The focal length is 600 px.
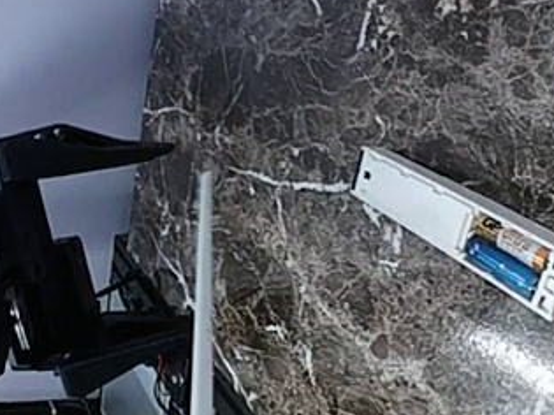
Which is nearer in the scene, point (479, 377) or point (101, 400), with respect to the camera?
point (479, 377)

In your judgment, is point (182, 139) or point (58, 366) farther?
point (182, 139)

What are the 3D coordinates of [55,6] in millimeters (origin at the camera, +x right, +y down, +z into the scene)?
(-276, -255, 693)

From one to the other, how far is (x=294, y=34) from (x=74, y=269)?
0.804 feet

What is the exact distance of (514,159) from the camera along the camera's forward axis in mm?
275

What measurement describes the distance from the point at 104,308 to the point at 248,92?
0.479 m

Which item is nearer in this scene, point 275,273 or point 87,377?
point 87,377

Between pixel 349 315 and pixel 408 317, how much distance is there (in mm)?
55

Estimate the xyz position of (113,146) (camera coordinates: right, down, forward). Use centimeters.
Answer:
(-7.6, -2.8, 27.3)

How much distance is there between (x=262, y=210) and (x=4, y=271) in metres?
0.246

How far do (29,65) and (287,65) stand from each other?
41.0cm

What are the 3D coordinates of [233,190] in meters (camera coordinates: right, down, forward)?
(-0.039, -0.015, 0.527)

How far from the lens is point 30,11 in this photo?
2.233ft

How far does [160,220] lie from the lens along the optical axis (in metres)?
0.680

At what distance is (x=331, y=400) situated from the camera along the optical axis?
394 millimetres

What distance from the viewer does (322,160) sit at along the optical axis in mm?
412

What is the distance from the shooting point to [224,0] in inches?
21.60

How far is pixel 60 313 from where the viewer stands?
0.306 m

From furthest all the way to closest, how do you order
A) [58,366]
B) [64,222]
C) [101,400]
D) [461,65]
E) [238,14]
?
[101,400] → [64,222] → [238,14] → [461,65] → [58,366]

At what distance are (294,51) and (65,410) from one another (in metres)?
0.685

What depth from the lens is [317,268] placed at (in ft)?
1.362

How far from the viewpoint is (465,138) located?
30.3 centimetres

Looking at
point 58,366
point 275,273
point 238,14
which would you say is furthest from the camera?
point 238,14
